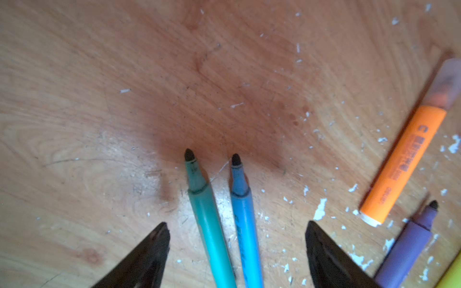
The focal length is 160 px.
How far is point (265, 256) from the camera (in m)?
0.138
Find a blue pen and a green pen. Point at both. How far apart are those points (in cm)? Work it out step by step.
Blue pen: at (240, 195), depth: about 10.9 cm
Green pen: at (200, 196), depth: about 10.2 cm
Difference in the image plane: about 2.6 cm
Depth difference = 10.9 - 10.2 = 0.7 cm
Distance = sqrt(difference in the image plane^2 + depth difference^2) = sqrt(2.6^2 + 0.7^2) = 2.7 cm
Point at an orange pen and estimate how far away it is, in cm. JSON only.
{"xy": [420, 131], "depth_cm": 12.3}
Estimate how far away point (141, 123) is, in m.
0.099
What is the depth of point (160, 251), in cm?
7.8
